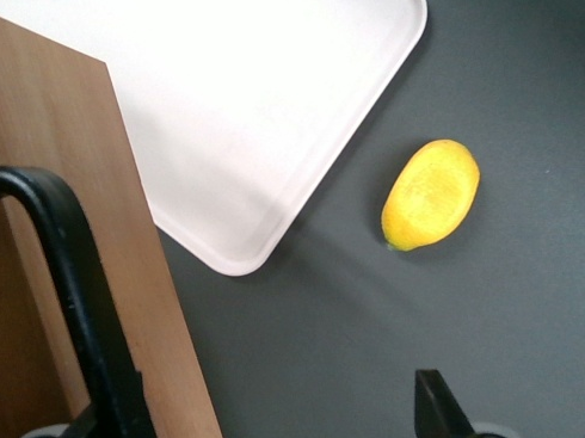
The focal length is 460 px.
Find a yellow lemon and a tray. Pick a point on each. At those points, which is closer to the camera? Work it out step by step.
Yellow lemon: at (432, 195), depth ≈ 32.0 cm
Tray: at (248, 47), depth ≈ 36.9 cm
Comparison: 32.0 < 36.9
Closer: yellow lemon
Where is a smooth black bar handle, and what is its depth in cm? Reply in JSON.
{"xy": [48, 198], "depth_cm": 11.0}
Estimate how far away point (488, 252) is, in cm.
35.3
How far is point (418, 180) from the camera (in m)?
0.322
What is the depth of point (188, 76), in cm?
38.1
